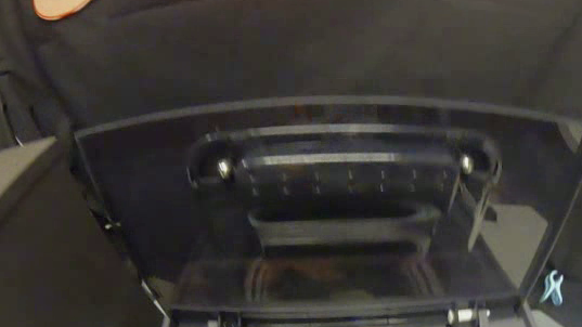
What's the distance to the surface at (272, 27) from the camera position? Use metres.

It's roughly 0.615 metres from the lens.

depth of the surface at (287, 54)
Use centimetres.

Roughly 64.1 centimetres.

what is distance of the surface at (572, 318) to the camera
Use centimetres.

Its depth is about 77.5 centimetres.

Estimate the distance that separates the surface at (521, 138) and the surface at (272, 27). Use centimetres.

Straight line: 53.5 centimetres.

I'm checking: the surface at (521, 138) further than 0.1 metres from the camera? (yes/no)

yes

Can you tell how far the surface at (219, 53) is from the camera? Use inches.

The surface at (219, 53) sits about 25.9 inches away.

